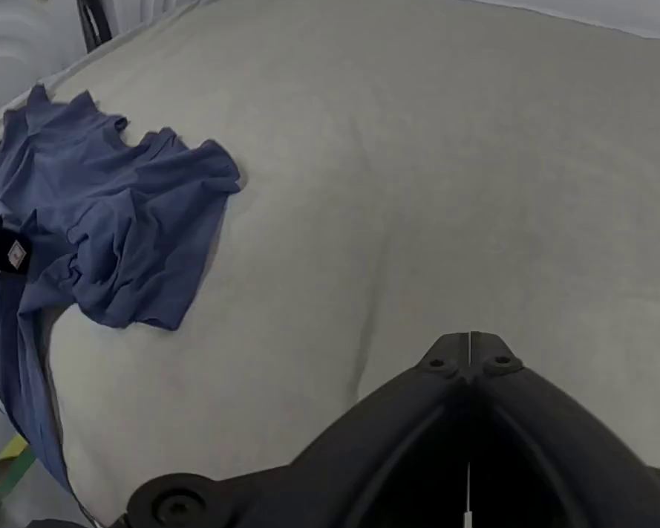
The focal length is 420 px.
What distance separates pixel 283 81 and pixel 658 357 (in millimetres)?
545

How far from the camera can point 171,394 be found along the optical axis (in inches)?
11.04

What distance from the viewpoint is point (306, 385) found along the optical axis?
0.891 feet

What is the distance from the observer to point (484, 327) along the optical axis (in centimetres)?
27.2

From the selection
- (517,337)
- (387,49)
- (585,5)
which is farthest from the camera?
(585,5)

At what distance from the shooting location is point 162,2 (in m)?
1.00

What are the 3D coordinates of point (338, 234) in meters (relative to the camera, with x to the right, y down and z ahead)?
(0.007, -0.024, 0.351)

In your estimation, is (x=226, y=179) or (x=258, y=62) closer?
(x=226, y=179)

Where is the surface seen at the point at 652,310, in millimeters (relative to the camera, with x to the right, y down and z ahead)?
(227, 47, 246)

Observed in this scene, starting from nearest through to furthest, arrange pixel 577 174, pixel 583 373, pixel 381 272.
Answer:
pixel 583 373, pixel 381 272, pixel 577 174

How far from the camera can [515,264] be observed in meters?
0.30

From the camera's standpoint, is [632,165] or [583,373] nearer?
[583,373]

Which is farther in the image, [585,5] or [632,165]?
[585,5]

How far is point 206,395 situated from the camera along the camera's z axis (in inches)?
10.92

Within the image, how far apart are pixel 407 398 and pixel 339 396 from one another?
0.603 feet

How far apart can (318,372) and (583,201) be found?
0.27 meters

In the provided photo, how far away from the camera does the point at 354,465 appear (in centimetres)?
6.9

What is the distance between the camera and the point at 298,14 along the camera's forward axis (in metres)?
0.79

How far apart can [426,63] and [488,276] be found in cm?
39.8

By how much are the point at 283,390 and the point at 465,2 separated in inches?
36.62

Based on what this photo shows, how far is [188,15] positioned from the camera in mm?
882

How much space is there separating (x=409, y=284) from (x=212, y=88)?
438 mm

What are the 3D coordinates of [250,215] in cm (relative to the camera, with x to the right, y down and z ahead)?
(-7.2, -4.0, 38.2)
